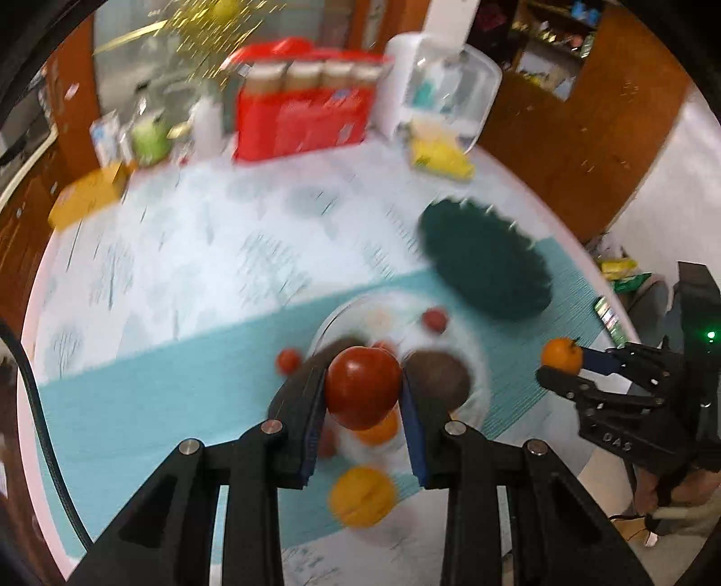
Which one is less deep in the scene, the point at x=339, y=255 or the point at x=304, y=539?

point at x=304, y=539

Compare the point at x=530, y=242 with the point at x=408, y=267: which one is closer to the camera?

point at x=408, y=267

please estimate depth for the point at x=260, y=240
[centimetres] Just the number.

33.9

depth of the point at x=123, y=335
[centimetres] Just the number.

23.1

From the camera, how far is the point at x=228, y=236 in centimetres? Just the number.

33.3

